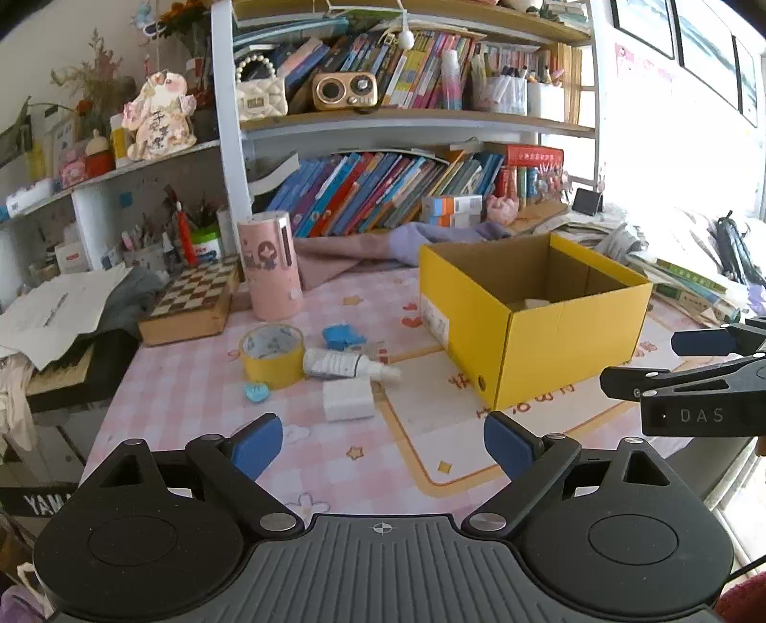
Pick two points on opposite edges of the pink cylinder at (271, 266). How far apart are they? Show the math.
Real size: about 8.3 cm
Opposite edges: (244, 272), (297, 262)
Apparent size = sqrt((297 - 244)^2 + (272 - 262)^2) = 54 px
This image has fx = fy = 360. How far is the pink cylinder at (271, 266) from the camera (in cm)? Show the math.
Distance = focal length * real size / apparent size = 360 * 8.3 / 54 = 55.3 cm
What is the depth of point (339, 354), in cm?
40.8
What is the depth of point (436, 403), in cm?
37.5
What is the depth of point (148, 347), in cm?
50.1
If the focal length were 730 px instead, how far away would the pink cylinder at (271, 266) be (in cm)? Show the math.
Distance = focal length * real size / apparent size = 730 * 8.3 / 54 = 112.2 cm
